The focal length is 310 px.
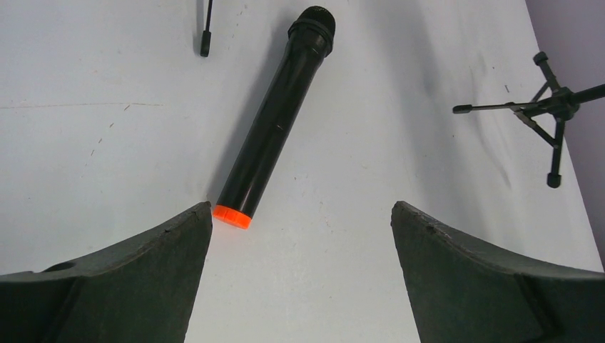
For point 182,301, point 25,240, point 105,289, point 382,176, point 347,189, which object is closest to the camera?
point 105,289

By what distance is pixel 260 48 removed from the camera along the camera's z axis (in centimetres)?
32.8

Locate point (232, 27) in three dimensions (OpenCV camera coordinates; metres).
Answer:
(-0.075, -0.150, 0.318)

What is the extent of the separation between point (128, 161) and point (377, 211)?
256 millimetres

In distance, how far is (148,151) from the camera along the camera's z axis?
25.8 centimetres

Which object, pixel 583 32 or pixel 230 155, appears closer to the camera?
pixel 230 155

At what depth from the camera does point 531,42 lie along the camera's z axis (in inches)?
24.09

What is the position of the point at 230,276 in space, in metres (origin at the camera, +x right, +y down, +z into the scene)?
(-0.064, 0.091, 0.266)

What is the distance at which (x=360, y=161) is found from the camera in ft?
1.166

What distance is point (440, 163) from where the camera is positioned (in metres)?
0.416

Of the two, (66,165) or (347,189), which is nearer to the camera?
(66,165)

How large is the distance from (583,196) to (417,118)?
1.543 feet

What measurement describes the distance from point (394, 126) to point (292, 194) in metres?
0.171

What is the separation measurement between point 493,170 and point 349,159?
0.873 ft

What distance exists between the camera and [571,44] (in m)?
0.621

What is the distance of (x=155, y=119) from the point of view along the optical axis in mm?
265

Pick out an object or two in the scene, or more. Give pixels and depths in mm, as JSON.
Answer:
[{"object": "black microphone", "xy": [275, 118], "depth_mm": 281}, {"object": "table", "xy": [108, 143], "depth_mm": 245}]

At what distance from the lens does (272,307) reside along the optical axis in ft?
0.907
